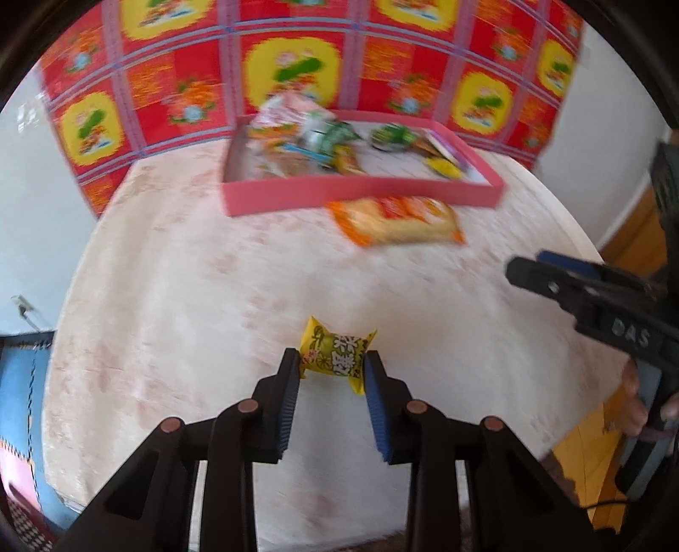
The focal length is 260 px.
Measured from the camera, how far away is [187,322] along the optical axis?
0.469 feet

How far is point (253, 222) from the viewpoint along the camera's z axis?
0.193 metres

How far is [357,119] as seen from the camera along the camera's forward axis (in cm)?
29.3

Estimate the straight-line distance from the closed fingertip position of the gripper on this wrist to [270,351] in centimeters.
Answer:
3.3

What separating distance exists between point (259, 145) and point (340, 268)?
0.163 m

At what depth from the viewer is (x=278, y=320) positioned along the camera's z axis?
0.150m

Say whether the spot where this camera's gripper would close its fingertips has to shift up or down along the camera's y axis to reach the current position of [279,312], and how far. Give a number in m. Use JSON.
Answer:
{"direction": "up", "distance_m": 0.021}

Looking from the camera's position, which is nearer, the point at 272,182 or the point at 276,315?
the point at 276,315

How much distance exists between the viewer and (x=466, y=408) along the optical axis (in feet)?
0.412

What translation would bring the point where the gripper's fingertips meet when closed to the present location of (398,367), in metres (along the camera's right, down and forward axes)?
(0.039, 0.010, 0.008)

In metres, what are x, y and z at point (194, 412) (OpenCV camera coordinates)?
(-0.073, 0.066, 0.115)

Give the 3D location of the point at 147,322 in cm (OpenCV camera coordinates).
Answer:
(-11.9, 2.2, 13.9)

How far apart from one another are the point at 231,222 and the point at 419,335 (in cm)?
16.1

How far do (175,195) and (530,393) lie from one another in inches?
13.52

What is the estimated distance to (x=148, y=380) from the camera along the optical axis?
0.393 ft

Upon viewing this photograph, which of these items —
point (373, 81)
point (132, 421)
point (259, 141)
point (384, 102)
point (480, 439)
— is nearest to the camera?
point (480, 439)

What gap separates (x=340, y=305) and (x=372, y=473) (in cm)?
9.9

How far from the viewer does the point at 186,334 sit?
0.455 ft

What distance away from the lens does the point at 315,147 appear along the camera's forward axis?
0.228m

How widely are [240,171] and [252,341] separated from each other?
0.580 feet

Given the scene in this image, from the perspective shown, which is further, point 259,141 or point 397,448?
point 259,141

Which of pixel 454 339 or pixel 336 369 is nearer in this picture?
pixel 336 369

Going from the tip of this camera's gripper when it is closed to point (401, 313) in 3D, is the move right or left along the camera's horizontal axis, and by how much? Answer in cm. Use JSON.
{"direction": "right", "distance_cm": 4.6}

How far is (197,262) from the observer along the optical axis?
168mm

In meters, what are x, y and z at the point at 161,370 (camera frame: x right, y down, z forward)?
(-0.099, 0.048, 0.124)

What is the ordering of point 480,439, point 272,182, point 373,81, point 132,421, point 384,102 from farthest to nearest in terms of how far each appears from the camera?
point 384,102 > point 373,81 > point 272,182 > point 132,421 > point 480,439

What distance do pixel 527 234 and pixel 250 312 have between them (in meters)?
0.286
